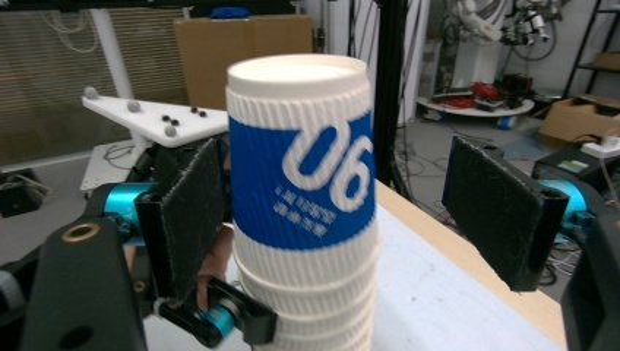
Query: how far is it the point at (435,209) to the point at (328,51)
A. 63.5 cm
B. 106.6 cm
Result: B. 106.6 cm
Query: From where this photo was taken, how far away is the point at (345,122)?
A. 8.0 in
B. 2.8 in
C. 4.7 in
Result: C. 4.7 in
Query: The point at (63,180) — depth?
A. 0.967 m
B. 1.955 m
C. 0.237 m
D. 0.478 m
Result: B. 1.955 m
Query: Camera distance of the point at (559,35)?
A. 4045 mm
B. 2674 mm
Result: B. 2674 mm
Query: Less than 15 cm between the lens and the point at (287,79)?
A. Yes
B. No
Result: A. Yes
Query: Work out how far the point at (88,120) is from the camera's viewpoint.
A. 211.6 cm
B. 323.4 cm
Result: A. 211.6 cm
